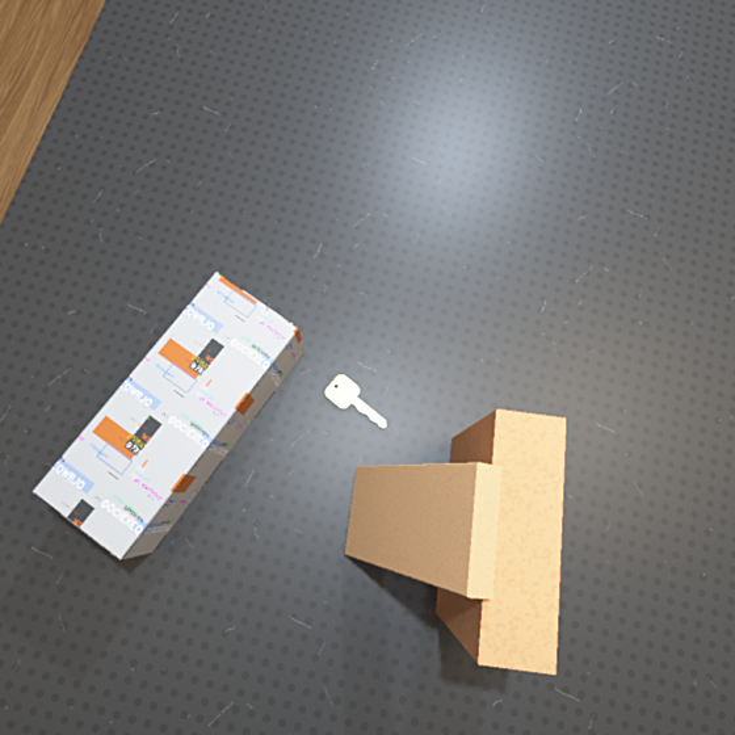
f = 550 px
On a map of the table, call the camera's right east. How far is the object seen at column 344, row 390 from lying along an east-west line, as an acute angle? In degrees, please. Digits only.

39

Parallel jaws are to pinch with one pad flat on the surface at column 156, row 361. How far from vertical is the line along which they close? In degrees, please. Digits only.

0

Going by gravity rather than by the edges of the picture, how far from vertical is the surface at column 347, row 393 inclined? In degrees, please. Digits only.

89

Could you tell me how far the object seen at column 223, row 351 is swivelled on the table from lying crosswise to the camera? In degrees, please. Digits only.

55

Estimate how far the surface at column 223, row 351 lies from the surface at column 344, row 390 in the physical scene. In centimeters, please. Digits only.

10

